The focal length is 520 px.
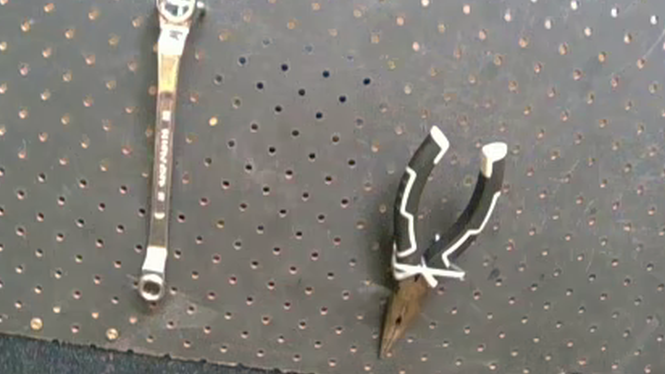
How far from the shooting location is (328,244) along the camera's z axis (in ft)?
1.156

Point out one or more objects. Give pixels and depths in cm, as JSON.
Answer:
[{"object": "wrench", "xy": [162, 144], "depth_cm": 30.9}, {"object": "pliers", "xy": [439, 241], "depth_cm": 33.6}]

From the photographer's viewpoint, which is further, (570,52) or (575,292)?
(575,292)

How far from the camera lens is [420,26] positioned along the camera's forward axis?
0.328 metres

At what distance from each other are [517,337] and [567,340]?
37 millimetres

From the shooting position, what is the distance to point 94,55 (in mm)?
312

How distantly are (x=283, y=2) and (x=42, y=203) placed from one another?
20.0 cm

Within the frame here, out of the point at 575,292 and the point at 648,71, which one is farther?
the point at 575,292

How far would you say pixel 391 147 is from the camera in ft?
1.122

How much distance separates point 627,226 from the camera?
370 millimetres

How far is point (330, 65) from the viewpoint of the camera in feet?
1.073

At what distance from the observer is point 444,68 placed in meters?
0.335

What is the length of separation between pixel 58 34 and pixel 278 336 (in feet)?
0.792

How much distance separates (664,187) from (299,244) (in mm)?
246

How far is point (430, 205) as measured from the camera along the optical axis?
1.159 feet

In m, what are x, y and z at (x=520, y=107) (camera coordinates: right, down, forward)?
(0.118, -0.050, 0.345)

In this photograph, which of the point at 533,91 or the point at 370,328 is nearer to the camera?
the point at 533,91

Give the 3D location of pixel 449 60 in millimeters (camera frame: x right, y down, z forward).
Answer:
(71, -77, 334)
